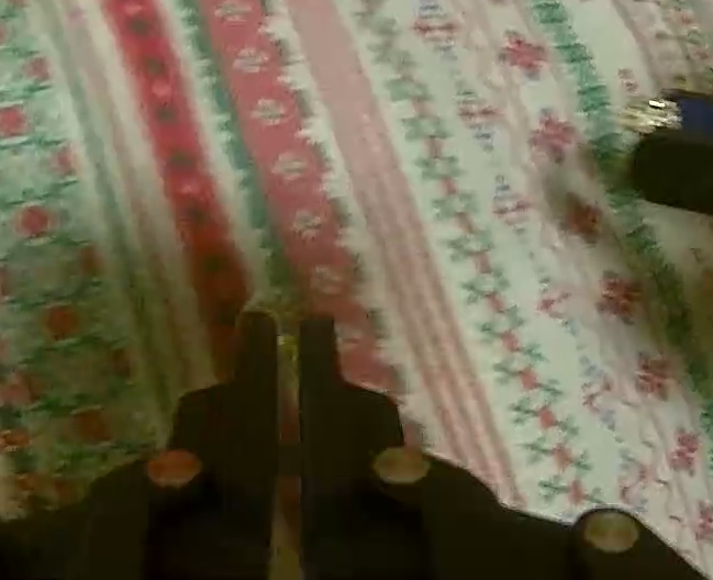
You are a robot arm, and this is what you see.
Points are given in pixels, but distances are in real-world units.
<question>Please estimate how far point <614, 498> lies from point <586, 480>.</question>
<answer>0.5 inches.</answer>
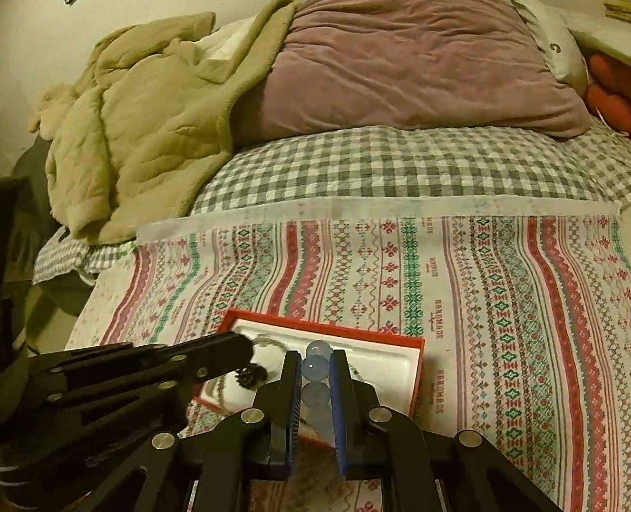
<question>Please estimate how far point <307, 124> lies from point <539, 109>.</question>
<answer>19.4 inches.</answer>
